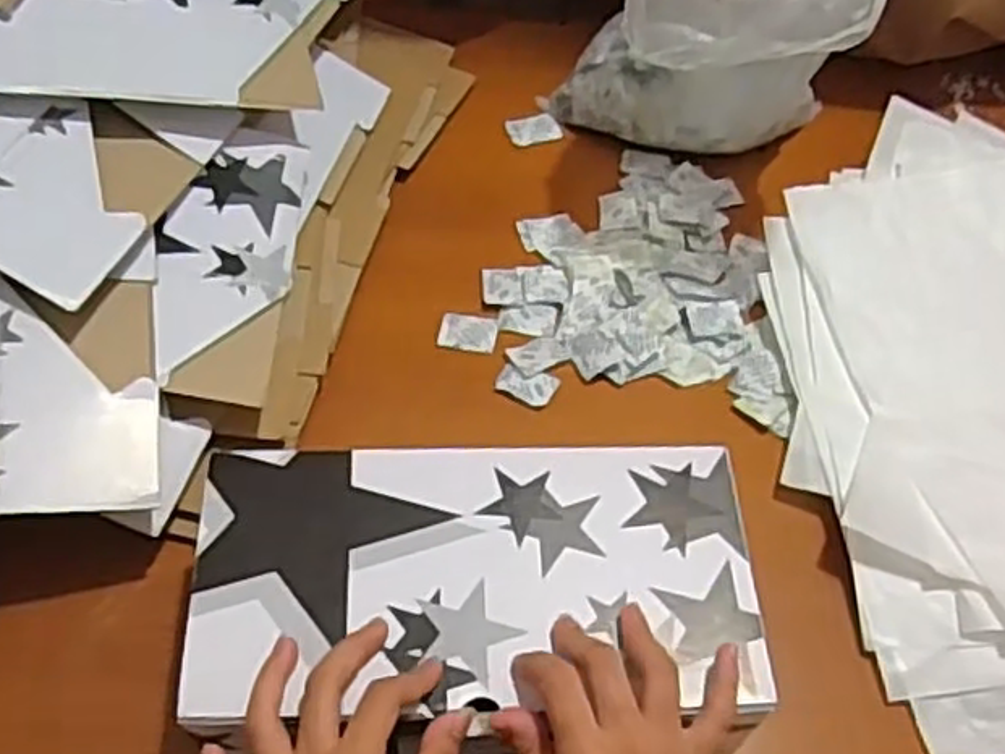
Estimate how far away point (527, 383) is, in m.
0.707
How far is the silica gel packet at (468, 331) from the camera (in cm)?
73.5
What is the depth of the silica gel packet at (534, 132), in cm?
85.1
